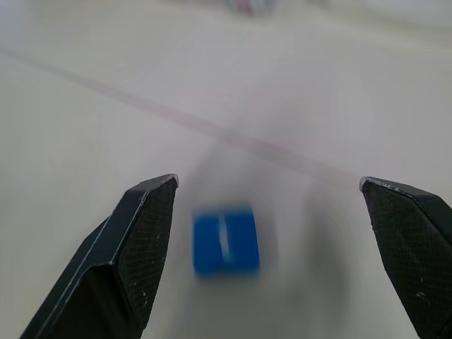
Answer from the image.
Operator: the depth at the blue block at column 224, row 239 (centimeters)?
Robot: 11.6
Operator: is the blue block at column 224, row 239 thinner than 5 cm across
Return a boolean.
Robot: true
